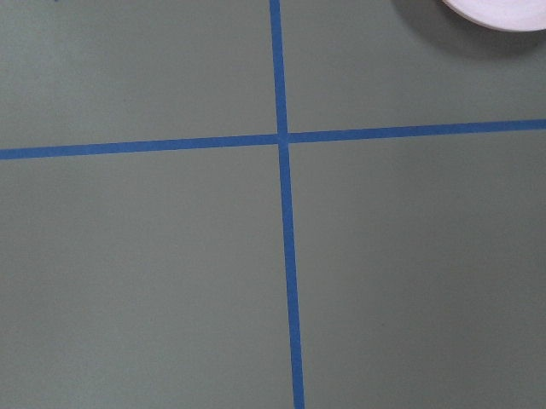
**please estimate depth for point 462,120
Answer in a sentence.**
The distance between the lens and point 462,120 is 0.394 m.

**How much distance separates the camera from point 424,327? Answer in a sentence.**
Point 424,327 is at a depth of 0.386 m.

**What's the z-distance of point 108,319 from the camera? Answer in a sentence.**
From the lens, point 108,319 is about 0.385 m away.

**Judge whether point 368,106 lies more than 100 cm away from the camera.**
No

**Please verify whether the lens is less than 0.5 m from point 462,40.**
Yes

